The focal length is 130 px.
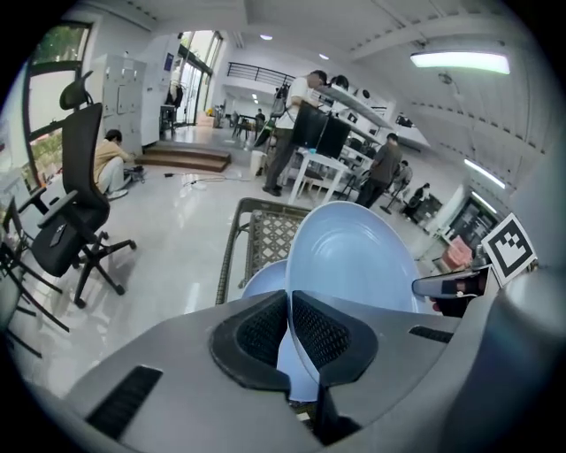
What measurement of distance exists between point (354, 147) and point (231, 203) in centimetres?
254.4

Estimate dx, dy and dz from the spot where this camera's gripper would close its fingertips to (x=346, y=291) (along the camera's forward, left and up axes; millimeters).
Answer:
(42, -66, -30)

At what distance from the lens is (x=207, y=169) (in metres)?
1.93

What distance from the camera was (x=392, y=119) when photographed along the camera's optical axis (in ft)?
6.82

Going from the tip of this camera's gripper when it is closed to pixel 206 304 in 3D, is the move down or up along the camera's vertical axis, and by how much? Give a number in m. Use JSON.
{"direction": "down", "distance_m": 0.440}

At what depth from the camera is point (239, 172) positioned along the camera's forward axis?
2.18 meters

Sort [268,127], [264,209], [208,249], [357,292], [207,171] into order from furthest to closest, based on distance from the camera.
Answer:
[207,171] → [268,127] → [208,249] → [264,209] → [357,292]

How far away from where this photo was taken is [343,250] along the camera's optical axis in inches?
6.75

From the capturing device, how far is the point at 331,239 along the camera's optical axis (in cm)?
16.8

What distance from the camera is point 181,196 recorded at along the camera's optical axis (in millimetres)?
1303

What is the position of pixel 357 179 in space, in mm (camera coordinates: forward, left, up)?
(2150, -1239, 827)

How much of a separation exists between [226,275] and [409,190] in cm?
668.6

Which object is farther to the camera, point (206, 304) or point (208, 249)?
point (208, 249)

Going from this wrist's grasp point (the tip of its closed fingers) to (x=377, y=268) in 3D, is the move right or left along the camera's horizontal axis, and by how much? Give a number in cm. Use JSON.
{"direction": "right", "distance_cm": 12.7}

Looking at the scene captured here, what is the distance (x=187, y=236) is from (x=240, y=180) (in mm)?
1302

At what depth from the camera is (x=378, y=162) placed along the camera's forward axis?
167.8cm

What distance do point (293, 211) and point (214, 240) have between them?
867 mm

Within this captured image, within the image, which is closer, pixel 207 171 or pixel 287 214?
pixel 287 214

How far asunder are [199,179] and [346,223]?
214.2 centimetres

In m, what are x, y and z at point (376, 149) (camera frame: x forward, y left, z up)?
(2.384, -1.937, 1.683)

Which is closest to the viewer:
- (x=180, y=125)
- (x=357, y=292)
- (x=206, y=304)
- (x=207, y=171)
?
(x=357, y=292)

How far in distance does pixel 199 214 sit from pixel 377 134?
3734 millimetres

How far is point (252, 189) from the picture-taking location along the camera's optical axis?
1878 mm

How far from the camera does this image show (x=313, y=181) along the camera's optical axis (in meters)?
2.35

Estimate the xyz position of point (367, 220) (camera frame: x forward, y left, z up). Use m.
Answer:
(0.183, -0.119, 0.007)

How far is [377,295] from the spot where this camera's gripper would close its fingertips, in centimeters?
13.8

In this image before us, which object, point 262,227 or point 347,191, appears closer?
point 262,227
